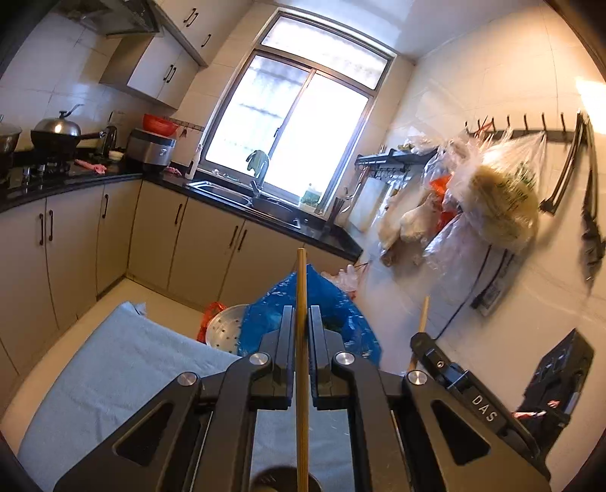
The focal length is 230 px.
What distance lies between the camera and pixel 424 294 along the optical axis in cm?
74.0

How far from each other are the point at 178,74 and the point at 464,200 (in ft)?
6.15

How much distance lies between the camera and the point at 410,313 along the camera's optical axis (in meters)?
0.78

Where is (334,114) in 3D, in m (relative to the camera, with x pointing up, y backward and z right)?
(1.144, -1.675, 0.268)

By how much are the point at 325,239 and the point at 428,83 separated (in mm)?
1382

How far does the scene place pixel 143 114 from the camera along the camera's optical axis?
128.4cm

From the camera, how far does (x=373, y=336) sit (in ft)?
2.35

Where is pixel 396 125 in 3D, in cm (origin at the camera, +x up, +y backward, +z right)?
(97.6, -149.6, 72.6)

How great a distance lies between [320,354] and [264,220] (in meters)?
1.25

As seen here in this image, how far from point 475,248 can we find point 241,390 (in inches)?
27.64

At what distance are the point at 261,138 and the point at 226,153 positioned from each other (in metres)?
0.32

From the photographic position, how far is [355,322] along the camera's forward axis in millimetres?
657

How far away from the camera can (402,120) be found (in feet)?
4.69

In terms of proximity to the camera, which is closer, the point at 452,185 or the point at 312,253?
the point at 452,185

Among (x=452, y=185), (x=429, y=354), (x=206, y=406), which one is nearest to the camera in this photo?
(x=206, y=406)

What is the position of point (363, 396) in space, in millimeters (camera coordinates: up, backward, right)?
(-43, -59, 18)

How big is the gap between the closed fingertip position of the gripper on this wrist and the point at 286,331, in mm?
36

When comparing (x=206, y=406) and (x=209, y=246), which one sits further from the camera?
(x=209, y=246)

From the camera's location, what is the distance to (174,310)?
1330mm

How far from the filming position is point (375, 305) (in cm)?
102.3

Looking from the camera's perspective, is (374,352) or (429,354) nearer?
(429,354)

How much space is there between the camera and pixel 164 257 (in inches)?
51.42

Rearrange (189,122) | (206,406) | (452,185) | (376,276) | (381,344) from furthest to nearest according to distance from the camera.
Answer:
(189,122) → (376,276) → (381,344) → (452,185) → (206,406)

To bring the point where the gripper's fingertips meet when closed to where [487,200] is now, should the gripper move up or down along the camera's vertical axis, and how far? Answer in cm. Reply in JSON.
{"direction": "up", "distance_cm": 15.1}

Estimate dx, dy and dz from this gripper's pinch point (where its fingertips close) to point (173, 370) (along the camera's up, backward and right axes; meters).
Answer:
(-0.165, -0.184, -0.218)

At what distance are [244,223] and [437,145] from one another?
1043 mm

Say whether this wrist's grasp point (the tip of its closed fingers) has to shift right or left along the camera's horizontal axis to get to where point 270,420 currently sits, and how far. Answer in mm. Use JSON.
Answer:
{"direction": "left", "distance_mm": 53}
